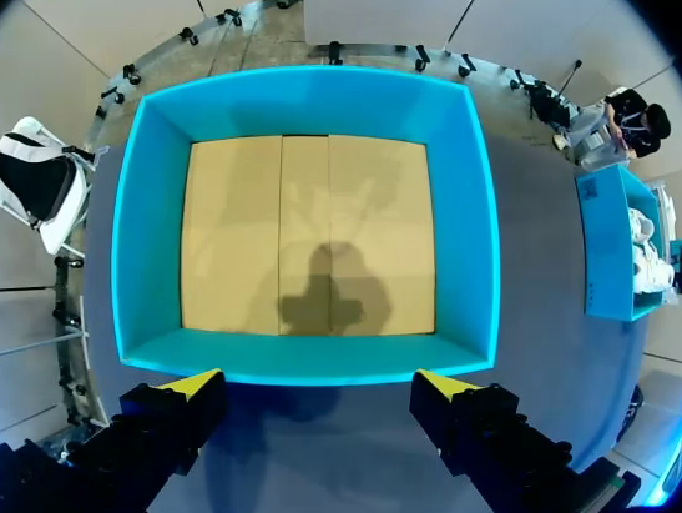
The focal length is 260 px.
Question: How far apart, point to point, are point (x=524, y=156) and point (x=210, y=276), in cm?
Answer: around 57.7 centimetres

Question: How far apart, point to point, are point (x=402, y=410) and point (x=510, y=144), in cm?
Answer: around 49.7 centimetres

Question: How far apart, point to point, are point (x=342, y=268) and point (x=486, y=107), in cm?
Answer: around 159.0 centimetres

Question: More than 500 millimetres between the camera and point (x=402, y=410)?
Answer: no

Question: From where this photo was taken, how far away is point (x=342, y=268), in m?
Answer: around 0.339 metres

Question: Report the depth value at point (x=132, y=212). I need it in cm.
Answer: around 21.2 centimetres

